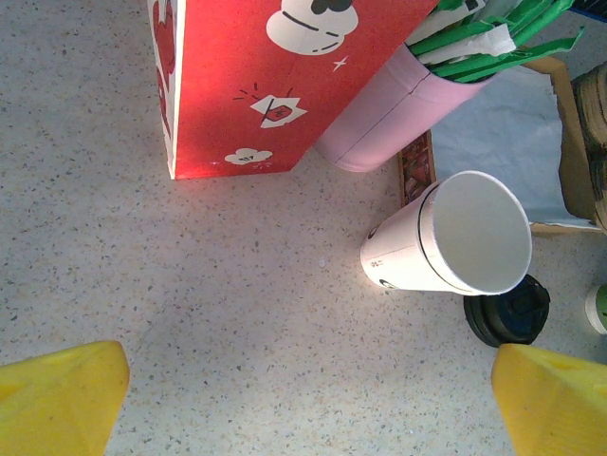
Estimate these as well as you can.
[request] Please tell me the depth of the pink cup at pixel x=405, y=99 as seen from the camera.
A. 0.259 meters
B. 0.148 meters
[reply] A. 0.259 meters
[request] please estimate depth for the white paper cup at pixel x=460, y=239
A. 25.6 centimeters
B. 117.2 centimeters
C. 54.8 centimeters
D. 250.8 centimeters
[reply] A. 25.6 centimeters
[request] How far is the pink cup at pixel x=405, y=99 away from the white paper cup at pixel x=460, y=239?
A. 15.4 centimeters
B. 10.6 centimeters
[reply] B. 10.6 centimeters
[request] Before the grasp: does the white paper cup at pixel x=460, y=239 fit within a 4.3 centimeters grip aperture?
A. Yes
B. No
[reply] B. No
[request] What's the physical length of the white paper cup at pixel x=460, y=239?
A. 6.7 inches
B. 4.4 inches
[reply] B. 4.4 inches
